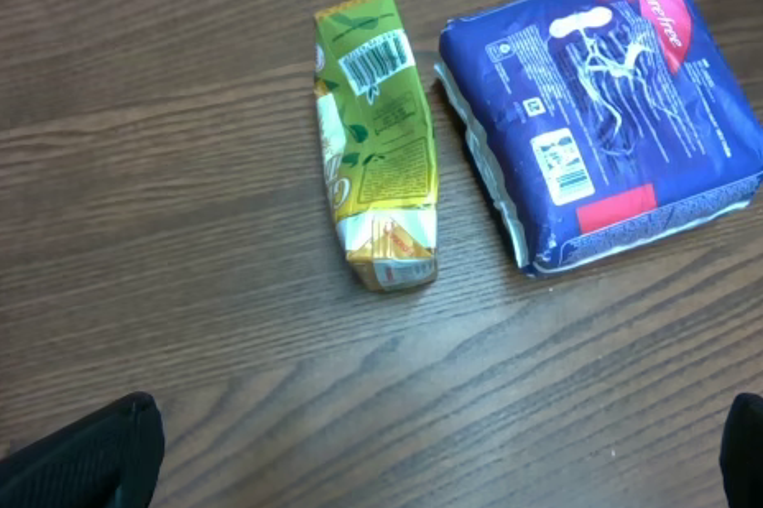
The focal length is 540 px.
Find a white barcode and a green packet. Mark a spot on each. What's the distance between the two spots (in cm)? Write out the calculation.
White barcode: at (556, 150), depth ≈ 23.6 cm
Green packet: at (374, 112), depth ≈ 24.0 cm
Gap across the image ≈ 8.3 cm
Depth gap = 24.0 - 23.6 = 0.4 cm
Straight-line distance = √(gap across the image² + depth gap²) = √(8.3² + 0.4²) = 8.3 cm
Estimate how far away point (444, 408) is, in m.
0.257
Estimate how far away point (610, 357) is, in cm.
26.8
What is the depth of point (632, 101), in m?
0.241
